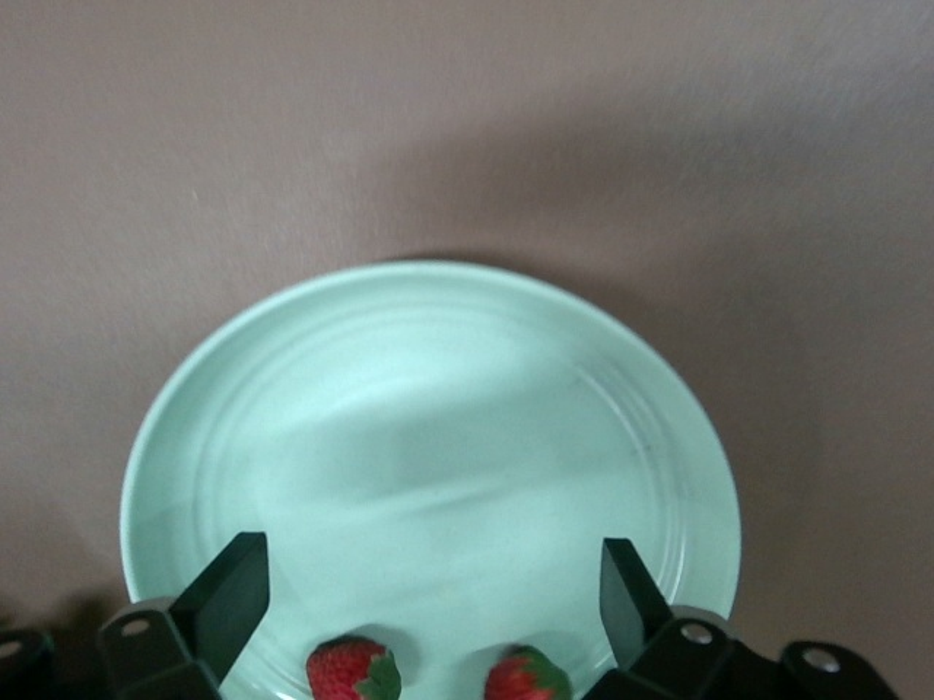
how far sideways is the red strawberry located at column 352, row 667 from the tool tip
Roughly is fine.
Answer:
In the left-right direction, the red strawberry located at column 352, row 667 is displaced from the claw by 32 mm to the left.
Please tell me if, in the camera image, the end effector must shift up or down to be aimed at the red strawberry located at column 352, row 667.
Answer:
Judging by the wrist camera, the tool tip reaches alignment with the red strawberry located at column 352, row 667 by moving down.
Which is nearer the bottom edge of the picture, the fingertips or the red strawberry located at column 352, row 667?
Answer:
The red strawberry located at column 352, row 667 is closer to the bottom edge than the fingertips.
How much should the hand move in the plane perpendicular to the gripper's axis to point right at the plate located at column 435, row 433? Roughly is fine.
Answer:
Relative to where the gripper currently aims, the plate located at column 435, row 433 lies 2 mm to the left and 33 mm up.
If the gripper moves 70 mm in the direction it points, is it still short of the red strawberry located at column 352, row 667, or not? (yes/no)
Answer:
No.
